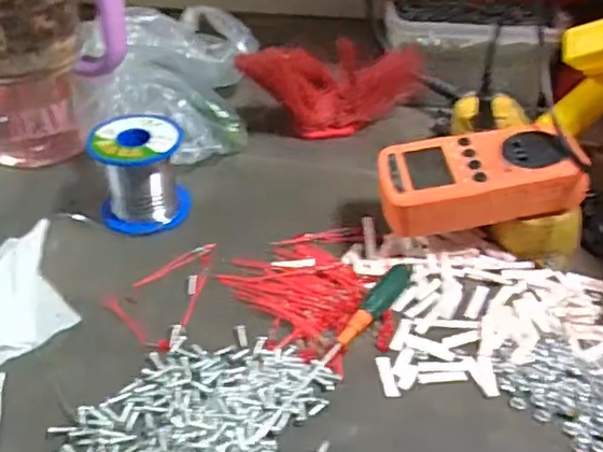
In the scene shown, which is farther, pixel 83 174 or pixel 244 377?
pixel 83 174

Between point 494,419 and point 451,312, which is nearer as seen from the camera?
point 494,419

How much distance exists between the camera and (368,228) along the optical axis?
461 millimetres

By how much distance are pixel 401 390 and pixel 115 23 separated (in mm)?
324

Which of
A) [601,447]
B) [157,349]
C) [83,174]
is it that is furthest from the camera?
[83,174]

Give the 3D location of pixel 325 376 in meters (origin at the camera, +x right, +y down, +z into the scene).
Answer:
(0.014, 0.084, 0.354)

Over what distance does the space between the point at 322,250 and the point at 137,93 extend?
20.2 cm

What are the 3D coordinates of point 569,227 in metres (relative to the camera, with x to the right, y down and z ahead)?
(0.179, 0.001, 0.421)

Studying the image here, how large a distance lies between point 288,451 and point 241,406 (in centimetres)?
3.3

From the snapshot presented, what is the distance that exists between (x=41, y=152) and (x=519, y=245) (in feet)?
1.34

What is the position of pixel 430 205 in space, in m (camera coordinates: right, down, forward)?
(0.082, -0.013, 0.401)

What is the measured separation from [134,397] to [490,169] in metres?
0.26

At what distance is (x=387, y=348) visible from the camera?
375 mm

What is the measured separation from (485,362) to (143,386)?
19.5 centimetres

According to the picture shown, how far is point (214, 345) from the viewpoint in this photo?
1.221ft

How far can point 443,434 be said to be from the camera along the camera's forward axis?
332 mm

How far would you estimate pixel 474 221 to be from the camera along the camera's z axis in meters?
0.41

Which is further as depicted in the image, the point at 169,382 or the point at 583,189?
the point at 583,189

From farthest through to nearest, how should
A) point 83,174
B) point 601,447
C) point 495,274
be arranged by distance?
point 83,174, point 495,274, point 601,447

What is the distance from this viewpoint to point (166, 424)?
0.33 meters

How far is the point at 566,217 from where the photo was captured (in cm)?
41.9

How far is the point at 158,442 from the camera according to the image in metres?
0.32

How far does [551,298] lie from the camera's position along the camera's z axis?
399 millimetres
